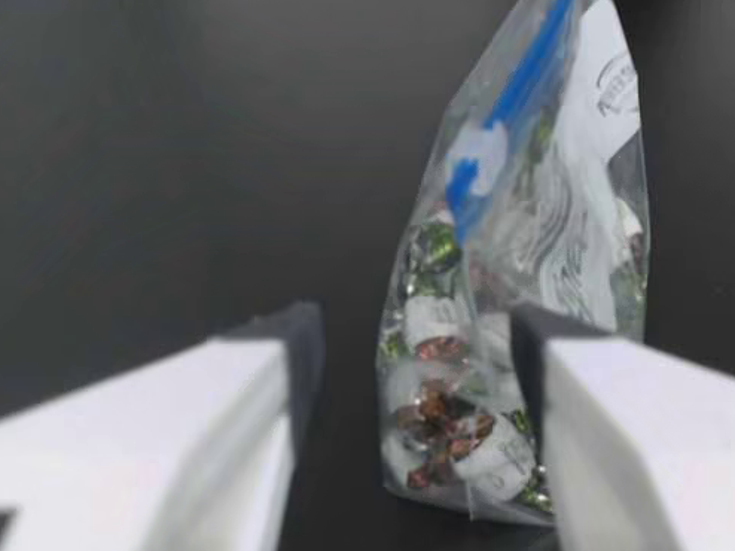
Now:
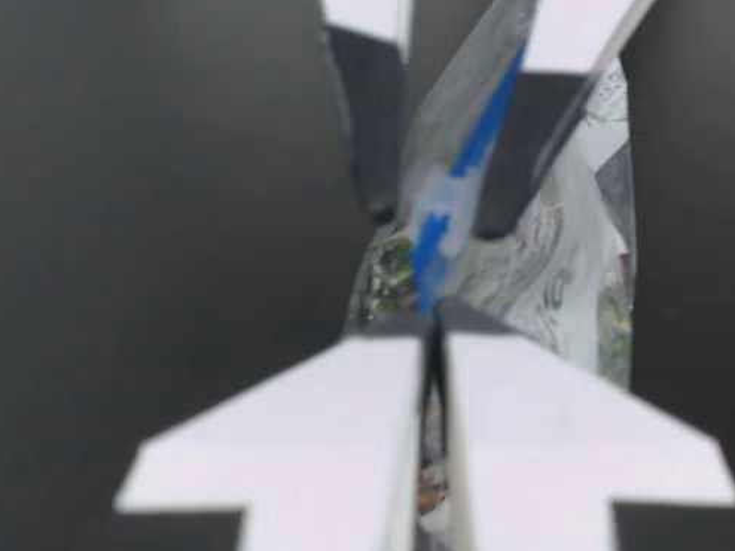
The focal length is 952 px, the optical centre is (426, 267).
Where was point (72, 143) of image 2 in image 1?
[129, 146]
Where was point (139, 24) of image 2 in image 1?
[186, 37]
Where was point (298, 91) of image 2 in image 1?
[335, 95]
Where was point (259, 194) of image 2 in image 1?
[302, 188]
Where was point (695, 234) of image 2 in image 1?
[707, 217]
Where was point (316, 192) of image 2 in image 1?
[354, 186]
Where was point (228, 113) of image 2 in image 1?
[271, 117]
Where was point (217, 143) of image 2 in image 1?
[263, 144]
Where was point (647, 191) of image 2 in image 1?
[662, 179]
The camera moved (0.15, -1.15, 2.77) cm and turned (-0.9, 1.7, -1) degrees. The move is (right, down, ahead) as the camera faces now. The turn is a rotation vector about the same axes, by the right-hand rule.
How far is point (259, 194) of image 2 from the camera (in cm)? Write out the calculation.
In image 1: (302, 188)
Lens distortion: small
Corrected for the turn = (302, 188) rotated by (0.9, -1.7, 1) degrees = (274, 170)
Shift in y = 170 - 194 = -24 px
Pixels from centre = 170 - 267 = -97 px
Depth = (focal length * move down - pixels from centre * move ahead) / shift = (952 * (-1.15) - (-97) * 2.77) / (-24) = (-1094.8 - (-268.69)) / (-24) = -826.11 / (-24) = 34.4 cm
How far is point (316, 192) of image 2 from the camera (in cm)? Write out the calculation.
In image 1: (354, 186)
Lens distortion: small
Corrected for the turn = (354, 186) rotated by (0.9, -1.7, 1) degrees = (327, 169)
Shift in y = 169 - 192 = -23 px
Pixels from centre = 169 - 267 = -98 px
Depth = (focal length * move down - pixels from centre * move ahead) / shift = (952 * (-1.15) - (-98) * 2.77) / (-23) = (-1094.8 - (-271.46)) / (-23) = -823.34 / (-23) = 35.8 cm
